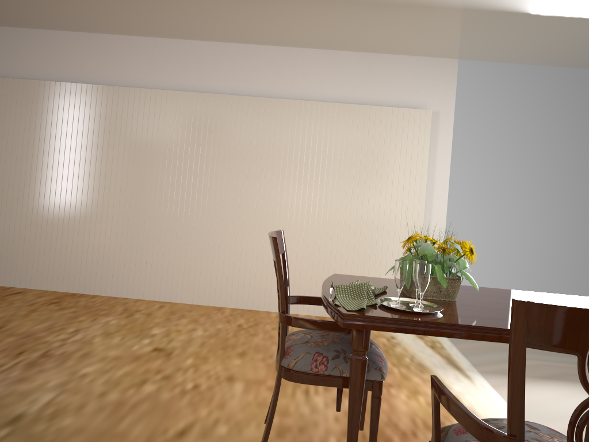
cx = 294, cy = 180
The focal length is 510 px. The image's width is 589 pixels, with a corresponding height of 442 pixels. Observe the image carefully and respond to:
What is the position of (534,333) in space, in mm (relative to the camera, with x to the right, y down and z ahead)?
(416, 265, 881)

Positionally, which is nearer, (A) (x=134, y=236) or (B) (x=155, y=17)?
(B) (x=155, y=17)

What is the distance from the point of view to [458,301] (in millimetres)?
1790

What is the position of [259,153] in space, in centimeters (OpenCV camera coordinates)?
(-33, -25, 467)

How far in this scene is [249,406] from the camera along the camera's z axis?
2576 millimetres

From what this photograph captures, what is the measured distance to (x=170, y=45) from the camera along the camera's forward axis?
4.81m

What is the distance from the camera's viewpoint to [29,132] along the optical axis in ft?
15.7

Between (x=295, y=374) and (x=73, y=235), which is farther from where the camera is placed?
(x=73, y=235)

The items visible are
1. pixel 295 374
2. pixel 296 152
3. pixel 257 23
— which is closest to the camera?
pixel 295 374

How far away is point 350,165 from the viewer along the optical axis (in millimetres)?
4635

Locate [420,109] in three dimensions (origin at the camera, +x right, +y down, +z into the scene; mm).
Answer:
(1165, -657, 4692)

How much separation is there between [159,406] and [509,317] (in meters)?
1.74

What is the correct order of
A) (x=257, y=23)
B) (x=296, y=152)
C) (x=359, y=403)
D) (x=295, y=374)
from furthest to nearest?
(x=296, y=152), (x=257, y=23), (x=295, y=374), (x=359, y=403)

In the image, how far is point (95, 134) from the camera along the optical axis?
4.75 meters

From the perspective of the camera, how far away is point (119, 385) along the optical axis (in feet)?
8.85

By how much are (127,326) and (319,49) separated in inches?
115

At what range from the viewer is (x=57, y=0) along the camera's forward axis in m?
4.02

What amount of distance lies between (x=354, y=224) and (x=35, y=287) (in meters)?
3.01

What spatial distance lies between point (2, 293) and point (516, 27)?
4757mm

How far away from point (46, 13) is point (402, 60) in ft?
10.4

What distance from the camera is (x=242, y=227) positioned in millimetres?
4663

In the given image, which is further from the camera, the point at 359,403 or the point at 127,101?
the point at 127,101

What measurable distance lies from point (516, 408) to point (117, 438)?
71.8 inches
